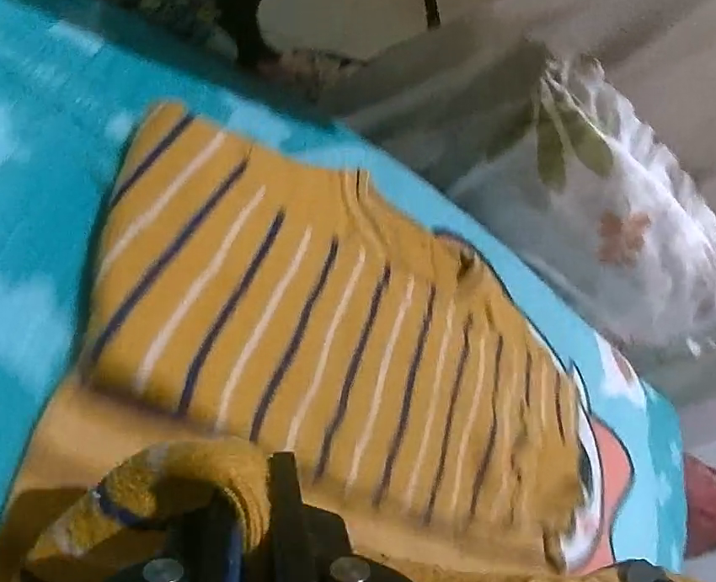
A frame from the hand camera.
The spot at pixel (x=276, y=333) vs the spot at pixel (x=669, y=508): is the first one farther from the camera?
Nope
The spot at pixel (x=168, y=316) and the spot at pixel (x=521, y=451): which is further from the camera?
The spot at pixel (x=521, y=451)
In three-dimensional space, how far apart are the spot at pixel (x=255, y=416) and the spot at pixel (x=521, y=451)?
23.7 centimeters
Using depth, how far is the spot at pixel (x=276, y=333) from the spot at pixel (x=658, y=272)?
46.8 centimeters
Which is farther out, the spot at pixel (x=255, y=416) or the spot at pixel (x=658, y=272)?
The spot at pixel (x=658, y=272)
